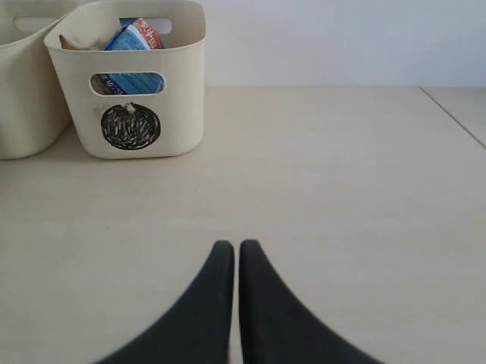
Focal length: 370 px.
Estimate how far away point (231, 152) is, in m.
0.492
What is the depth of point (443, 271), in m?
0.336
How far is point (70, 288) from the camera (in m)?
0.315
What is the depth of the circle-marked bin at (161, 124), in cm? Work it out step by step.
Actual size ≈ 15.7 cm
Edge pixels: (59, 79), (203, 79)
Apparent size = 203 - 59 = 144 px
Depth = focal length * actual size / apparent size = 370 * 15.7 / 144 = 40.3 cm
